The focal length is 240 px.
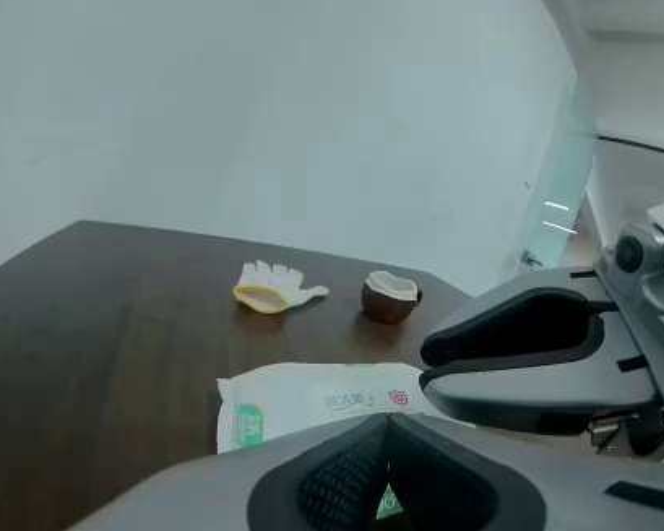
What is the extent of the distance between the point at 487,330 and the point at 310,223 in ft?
2.403

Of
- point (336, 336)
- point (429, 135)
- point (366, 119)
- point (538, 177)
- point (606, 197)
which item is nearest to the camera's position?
point (336, 336)

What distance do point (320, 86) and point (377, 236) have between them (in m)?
0.538

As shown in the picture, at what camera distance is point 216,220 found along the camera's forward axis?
2.265ft

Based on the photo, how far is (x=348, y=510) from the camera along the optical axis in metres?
0.062

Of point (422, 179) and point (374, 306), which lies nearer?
point (374, 306)

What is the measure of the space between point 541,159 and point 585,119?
110.9 cm

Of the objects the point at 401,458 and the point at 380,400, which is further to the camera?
the point at 380,400

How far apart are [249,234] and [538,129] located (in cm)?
179.4

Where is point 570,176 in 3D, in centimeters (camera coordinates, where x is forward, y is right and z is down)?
(148.9, 201.5, -87.9)

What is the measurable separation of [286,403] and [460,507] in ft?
0.428

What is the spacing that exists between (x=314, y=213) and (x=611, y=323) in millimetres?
781

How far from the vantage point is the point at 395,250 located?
985 mm

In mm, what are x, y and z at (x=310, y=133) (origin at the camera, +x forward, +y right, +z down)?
(716, -73, -393)

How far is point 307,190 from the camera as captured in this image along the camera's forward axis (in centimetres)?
76.9

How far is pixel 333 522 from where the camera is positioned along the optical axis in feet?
0.181

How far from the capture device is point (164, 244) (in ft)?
1.739

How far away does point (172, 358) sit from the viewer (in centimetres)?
22.6

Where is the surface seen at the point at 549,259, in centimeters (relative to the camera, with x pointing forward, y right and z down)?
(171.0, 196.6, -11.8)

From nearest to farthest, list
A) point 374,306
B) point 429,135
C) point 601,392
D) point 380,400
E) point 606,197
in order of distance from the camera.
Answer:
point 601,392 → point 380,400 → point 374,306 → point 429,135 → point 606,197

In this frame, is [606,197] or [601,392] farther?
[606,197]

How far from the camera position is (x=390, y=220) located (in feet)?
3.048

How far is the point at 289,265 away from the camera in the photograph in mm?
606
